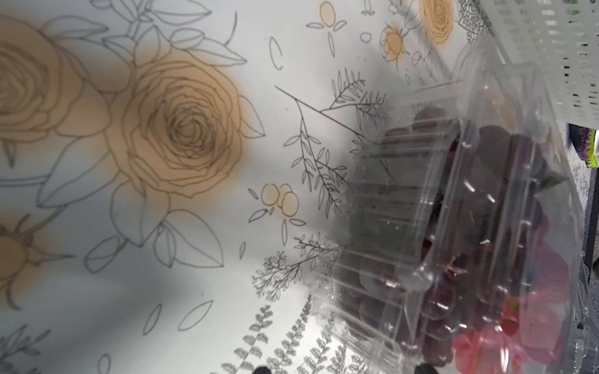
I need to know if the point at (258, 184) is closer than 2 inches to the camera. Reply YES or NO.
NO
Which one is closer to the lens, the point at (39, 48) or the point at (218, 32), in this image?
The point at (39, 48)
Find the distance between the point at (39, 48) and the point at (204, 260). I need it in inches. Roughly is fine.
About 3 inches
Find the depth of the point at (204, 260). I need it in inches. Roughly is fine.
About 5 inches
